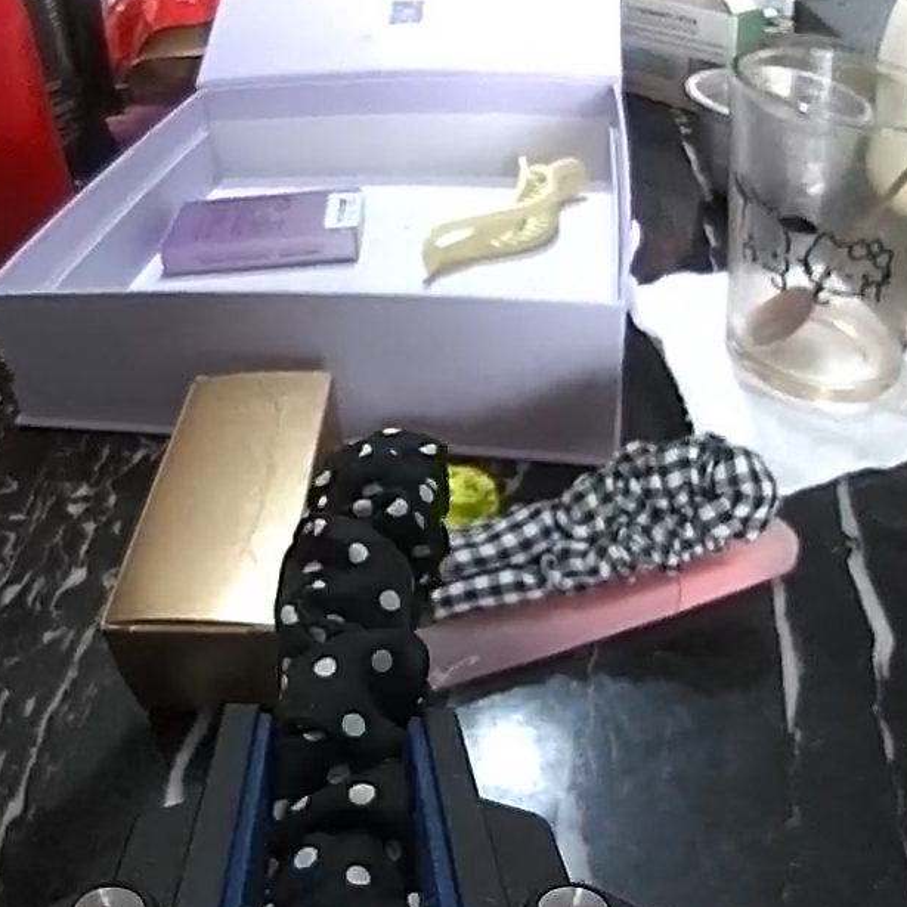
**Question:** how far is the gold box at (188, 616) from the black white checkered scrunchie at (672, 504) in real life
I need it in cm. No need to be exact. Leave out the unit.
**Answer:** 12

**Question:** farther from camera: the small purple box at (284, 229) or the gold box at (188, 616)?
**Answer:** small purple box

